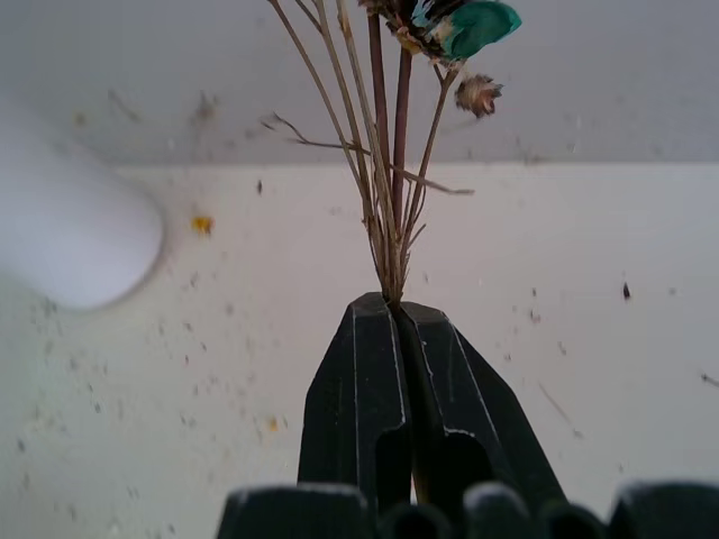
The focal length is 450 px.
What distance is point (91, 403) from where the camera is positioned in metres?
0.237

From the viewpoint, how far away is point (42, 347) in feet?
0.851

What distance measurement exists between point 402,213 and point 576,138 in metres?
0.212

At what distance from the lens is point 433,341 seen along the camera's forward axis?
0.075m

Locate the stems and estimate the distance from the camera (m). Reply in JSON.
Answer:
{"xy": [383, 201], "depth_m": 0.097}

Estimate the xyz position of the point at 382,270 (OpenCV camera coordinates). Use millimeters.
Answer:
(6, 0, 103)

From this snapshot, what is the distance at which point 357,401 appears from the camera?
63 mm

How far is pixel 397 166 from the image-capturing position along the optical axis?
0.102 metres

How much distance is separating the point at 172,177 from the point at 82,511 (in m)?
0.202

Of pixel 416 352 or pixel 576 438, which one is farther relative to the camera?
pixel 576 438

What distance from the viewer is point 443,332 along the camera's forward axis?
77 millimetres

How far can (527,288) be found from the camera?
22.6cm

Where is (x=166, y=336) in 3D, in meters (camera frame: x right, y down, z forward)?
(-0.106, 0.038, 0.249)

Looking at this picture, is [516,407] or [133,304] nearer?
[516,407]

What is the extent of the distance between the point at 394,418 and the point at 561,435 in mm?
163

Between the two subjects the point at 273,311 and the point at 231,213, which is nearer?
the point at 273,311

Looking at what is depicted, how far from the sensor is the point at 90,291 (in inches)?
9.48

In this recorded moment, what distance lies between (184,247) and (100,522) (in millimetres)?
151
